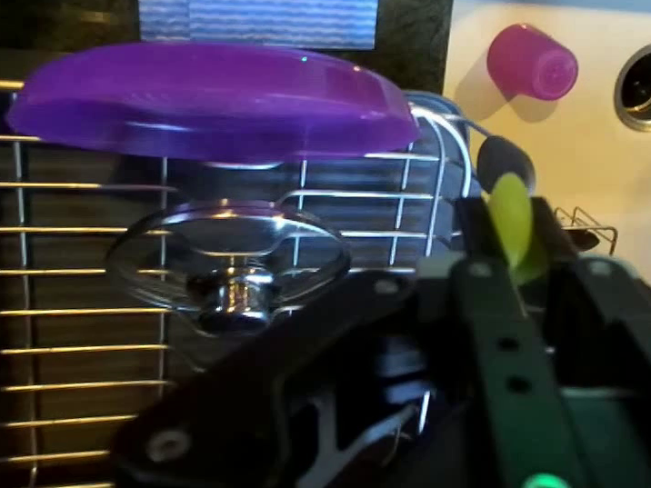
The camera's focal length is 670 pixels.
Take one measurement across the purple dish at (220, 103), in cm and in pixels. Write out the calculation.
Physical size: about 15.6 cm
Edges: (21, 90), (410, 114)
Apparent size = sqrt((410 - 21)^2 + (114 - 90)^2) = 390 px
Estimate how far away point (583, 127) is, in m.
0.81
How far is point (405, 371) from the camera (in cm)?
12.2
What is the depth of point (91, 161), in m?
0.42
